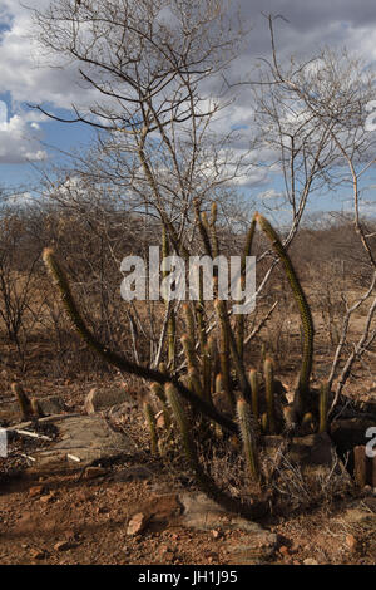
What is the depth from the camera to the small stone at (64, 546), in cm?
310.5
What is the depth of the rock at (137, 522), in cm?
329.7
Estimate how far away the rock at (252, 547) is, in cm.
310.2
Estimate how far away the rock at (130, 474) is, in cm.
390.4
